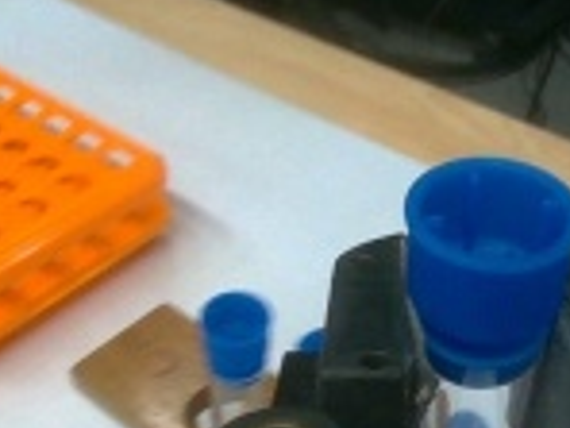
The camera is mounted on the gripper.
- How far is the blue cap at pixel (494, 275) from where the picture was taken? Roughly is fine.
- About 0.06 m.
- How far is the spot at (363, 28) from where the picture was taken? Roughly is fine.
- About 1.74 m.
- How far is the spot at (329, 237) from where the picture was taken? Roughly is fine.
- About 0.40 m.
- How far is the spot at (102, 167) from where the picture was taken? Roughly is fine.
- About 0.38 m.
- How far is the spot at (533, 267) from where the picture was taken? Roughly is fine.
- About 0.06 m.
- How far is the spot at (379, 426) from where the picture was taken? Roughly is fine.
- About 0.07 m.
